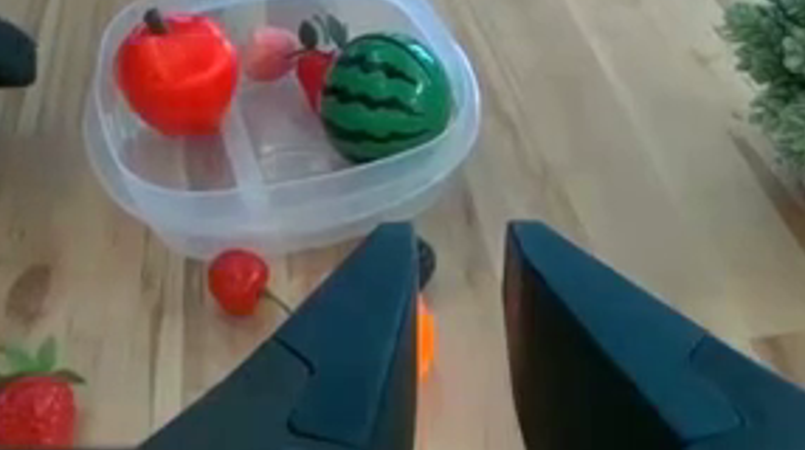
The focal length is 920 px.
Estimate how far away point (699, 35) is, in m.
0.516
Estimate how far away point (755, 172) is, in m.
0.435
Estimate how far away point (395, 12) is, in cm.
47.1
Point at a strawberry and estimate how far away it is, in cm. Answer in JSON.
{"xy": [32, 409], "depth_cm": 30.9}
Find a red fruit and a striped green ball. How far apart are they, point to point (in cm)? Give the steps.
Red fruit: at (175, 57), depth ≈ 42.2 cm
Striped green ball: at (387, 97), depth ≈ 39.5 cm
Gap in the image plane ≈ 9.9 cm
Depth gap = 42.2 − 39.5 = 2.7 cm
Distance = √(gap in the image plane² + depth gap²) = √(9.9² + 2.7²) = 10.3 cm
